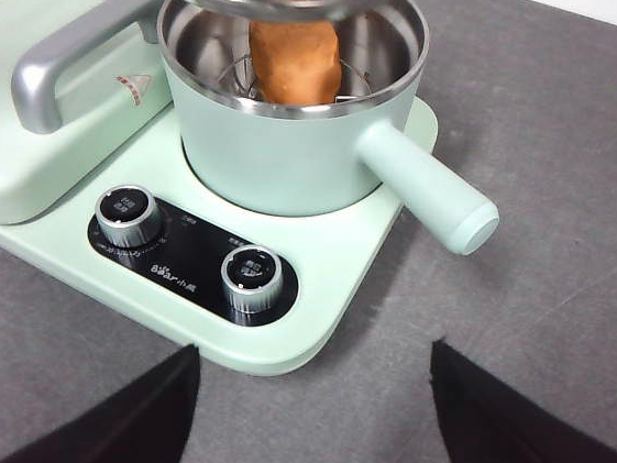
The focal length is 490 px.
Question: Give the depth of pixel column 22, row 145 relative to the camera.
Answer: about 0.293 metres

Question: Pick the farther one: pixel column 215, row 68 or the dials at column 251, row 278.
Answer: pixel column 215, row 68

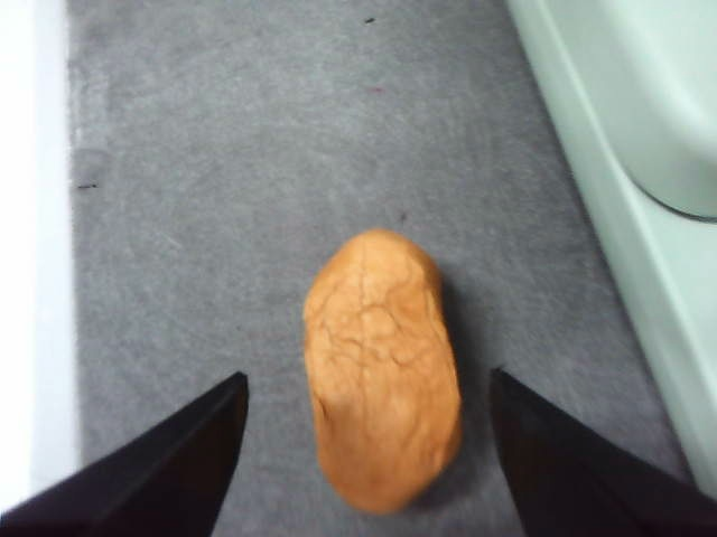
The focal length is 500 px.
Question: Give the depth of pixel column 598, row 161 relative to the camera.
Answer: about 0.172 metres

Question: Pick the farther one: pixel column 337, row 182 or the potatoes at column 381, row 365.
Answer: pixel column 337, row 182

